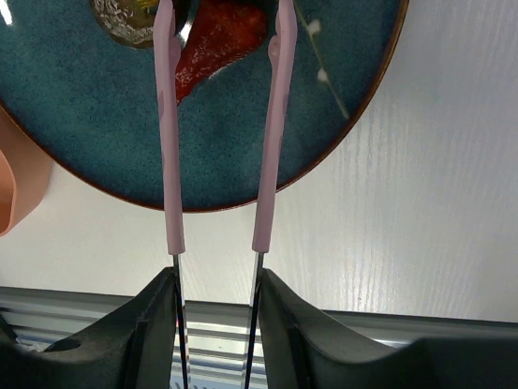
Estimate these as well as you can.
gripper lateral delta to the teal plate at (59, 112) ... left 9.2 centimeters
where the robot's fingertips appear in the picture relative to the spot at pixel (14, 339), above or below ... above
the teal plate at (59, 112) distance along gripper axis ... 10.6 centimeters
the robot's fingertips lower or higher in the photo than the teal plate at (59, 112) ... lower
